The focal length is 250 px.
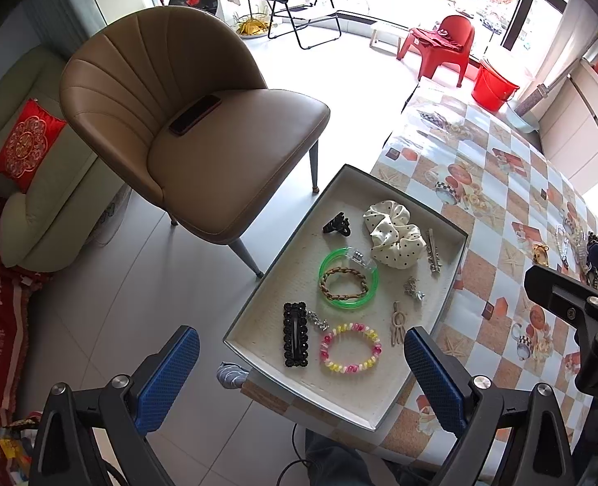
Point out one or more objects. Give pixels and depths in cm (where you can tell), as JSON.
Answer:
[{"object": "tan chair", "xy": [200, 139], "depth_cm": 57.8}, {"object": "brown braided bracelet", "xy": [343, 282]}, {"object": "dark phone", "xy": [195, 114], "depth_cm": 60.7}]

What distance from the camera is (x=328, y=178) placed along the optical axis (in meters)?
1.047

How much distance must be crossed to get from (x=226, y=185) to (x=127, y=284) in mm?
759

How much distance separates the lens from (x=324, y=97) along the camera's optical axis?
1236 mm

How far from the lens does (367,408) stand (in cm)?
25.5

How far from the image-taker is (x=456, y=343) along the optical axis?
0.280 metres

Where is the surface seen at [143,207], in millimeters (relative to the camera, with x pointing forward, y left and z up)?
(1033, 738, 176)

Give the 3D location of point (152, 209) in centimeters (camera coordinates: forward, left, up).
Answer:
(102.5, 67.9, 16.1)

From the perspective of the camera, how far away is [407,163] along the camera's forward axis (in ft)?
1.262

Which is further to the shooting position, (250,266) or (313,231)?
(250,266)

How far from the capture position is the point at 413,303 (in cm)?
29.9

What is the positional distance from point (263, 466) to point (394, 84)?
2.050 metres

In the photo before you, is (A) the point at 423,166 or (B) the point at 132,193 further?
(B) the point at 132,193

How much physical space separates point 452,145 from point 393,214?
0.243 m

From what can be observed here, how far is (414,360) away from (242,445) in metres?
0.925

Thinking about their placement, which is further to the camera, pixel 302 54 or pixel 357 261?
pixel 302 54

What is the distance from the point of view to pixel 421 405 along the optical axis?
0.253 metres

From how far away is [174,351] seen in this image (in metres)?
0.084
